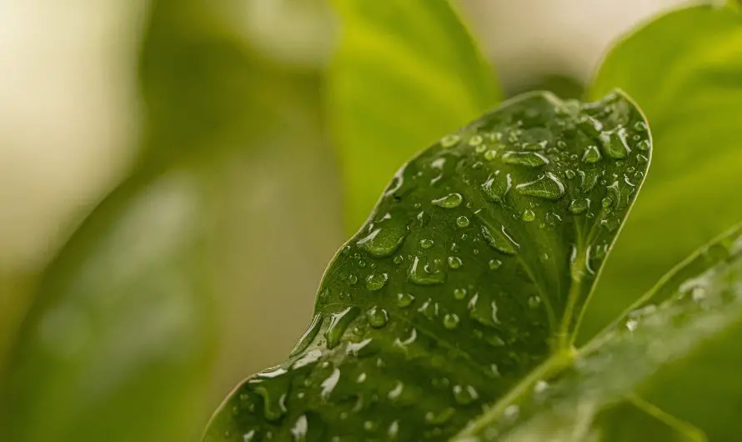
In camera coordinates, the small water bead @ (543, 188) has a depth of 0.16m.
